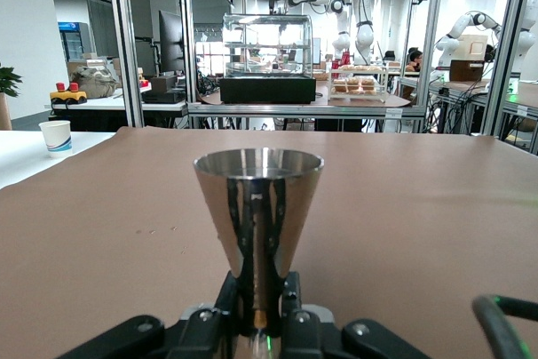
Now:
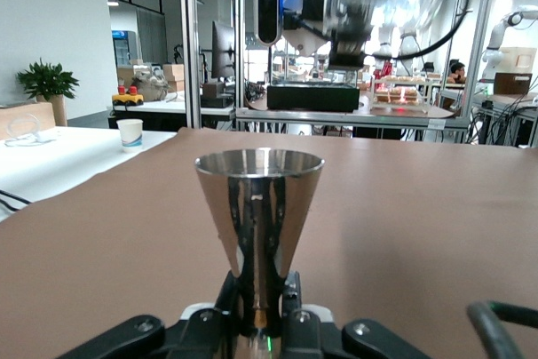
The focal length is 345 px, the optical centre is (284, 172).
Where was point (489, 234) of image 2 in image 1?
[437, 234]
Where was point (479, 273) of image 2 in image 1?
[424, 283]
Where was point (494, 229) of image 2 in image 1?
[442, 228]
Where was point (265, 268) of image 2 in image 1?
on the gripper
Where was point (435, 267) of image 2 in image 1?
[377, 280]
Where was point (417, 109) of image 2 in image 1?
[375, 99]
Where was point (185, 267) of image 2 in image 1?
[84, 302]
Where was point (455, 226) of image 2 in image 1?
[403, 227]
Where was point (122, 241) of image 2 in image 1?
[12, 272]
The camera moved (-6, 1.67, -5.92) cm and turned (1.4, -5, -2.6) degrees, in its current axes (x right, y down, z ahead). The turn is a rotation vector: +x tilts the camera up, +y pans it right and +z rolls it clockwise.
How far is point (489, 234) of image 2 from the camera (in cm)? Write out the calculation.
In image 1: (437, 234)
Lens distortion: small
With the camera's turn undone = (437, 234) rotated by (-1.4, 5, 2.6) degrees = (472, 254)
Shift in y = 254 - 234 = 20 px
Pixels from centre = 254 - 172 = 82 px
Depth = (focal length · move down - pixels from centre · move ahead) / shift = (345 · 1.67 - 82 · (-5.92)) / 20 = (576.15 - (-485.44)) / 20 = 1061.59 / 20 = 53.1 cm
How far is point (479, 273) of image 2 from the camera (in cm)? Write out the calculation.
In image 1: (424, 283)
Lens distortion: small
With the camera's turn undone = (424, 283) rotated by (-1.4, 5, 2.6) degrees = (456, 304)
Shift in y = 304 - 273 = 31 px
Pixels from centre = 304 - 172 = 132 px
Depth = (focal length · move down - pixels from centre · move ahead) / shift = (345 · 1.67 - 132 · (-5.92)) / 31 = (576.15 - (-781.44)) / 31 = 1357.59 / 31 = 43.8 cm
